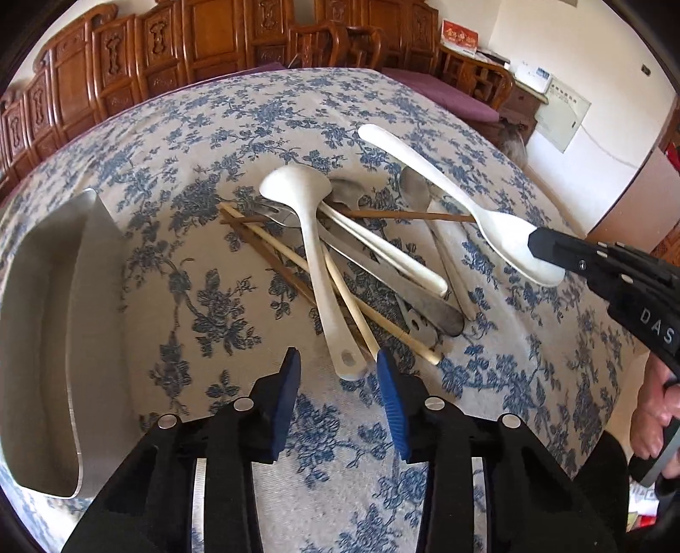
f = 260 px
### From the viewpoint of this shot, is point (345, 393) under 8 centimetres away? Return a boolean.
false

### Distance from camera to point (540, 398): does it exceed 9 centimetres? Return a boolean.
true

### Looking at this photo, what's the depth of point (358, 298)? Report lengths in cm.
I'd say 15.6 centimetres.

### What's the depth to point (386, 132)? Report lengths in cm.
Its depth is about 14.2 centimetres.

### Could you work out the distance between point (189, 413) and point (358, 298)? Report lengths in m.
Roughly 0.119 metres in a straight line.

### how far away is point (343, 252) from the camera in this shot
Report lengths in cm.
Maybe 16.9 centimetres.

